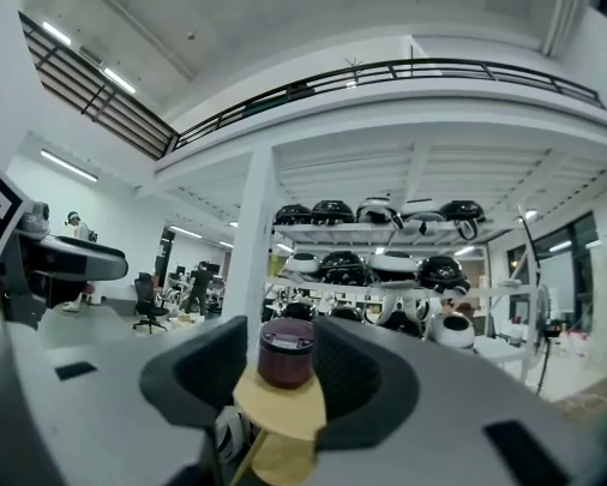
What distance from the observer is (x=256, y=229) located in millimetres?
1382

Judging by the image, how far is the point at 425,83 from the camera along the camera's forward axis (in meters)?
1.037

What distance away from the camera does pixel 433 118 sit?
107.5 centimetres

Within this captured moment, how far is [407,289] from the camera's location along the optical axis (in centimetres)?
102.8

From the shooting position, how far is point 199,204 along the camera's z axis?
337.6cm

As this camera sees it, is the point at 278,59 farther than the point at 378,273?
Yes

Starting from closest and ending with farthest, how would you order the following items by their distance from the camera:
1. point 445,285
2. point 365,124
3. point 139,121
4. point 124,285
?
point 445,285
point 365,124
point 139,121
point 124,285

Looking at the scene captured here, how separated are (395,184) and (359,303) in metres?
3.787

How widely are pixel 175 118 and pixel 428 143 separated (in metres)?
5.435

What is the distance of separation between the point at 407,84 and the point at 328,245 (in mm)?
1646

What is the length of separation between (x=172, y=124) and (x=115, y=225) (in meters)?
3.114

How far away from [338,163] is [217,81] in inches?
141.28

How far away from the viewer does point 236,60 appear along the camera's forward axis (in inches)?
102.15

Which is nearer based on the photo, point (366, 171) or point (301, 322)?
point (301, 322)

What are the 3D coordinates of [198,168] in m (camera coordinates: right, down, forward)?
(-1.318, -0.932, 1.938)

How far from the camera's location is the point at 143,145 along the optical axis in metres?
2.205

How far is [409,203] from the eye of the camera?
1.174 meters

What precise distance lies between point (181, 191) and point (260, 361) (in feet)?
11.452

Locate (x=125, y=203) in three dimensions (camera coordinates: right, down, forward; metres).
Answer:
(-3.769, -0.772, 2.733)

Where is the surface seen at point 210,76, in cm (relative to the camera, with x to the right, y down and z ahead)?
(-209.8, -390.9, 288.6)

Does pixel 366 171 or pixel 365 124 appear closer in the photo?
pixel 365 124

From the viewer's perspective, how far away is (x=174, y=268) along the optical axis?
429.9 centimetres

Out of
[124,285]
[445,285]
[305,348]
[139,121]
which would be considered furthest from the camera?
[124,285]
